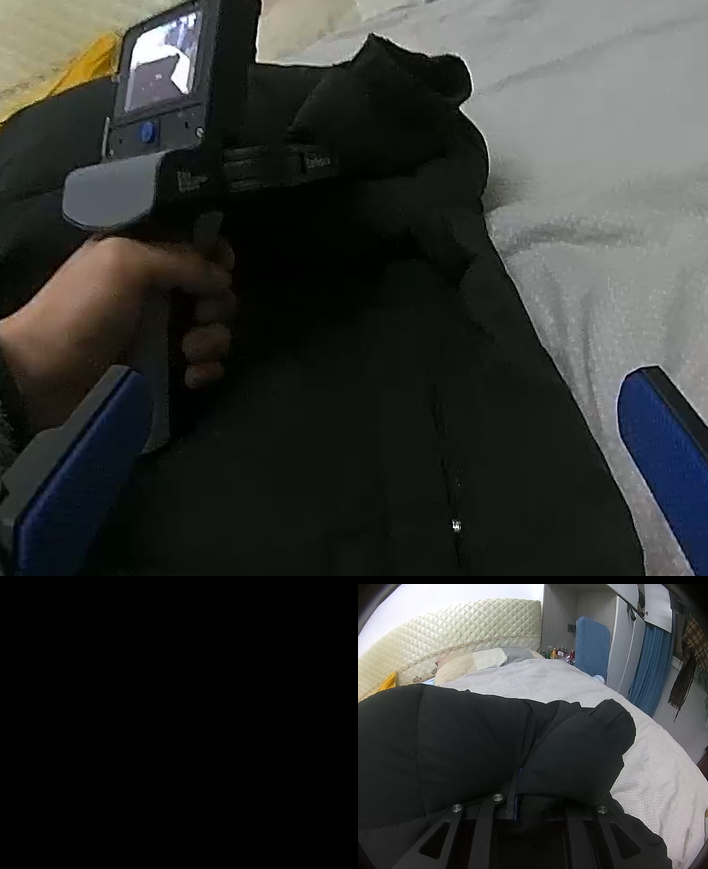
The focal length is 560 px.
Camera distance of the large black padded jacket located at (354, 429)?
[a] 23 millimetres [b] 51 millimetres [c] 245 millimetres [d] 112 millimetres
c
Camera distance of pixel (519, 479)?
[a] 130 millimetres [b] 434 millimetres [c] 194 millimetres [d] 290 millimetres
c
Camera distance of pixel (411, 8)?
[a] 572 millimetres [b] 806 millimetres [c] 1135 millimetres
b
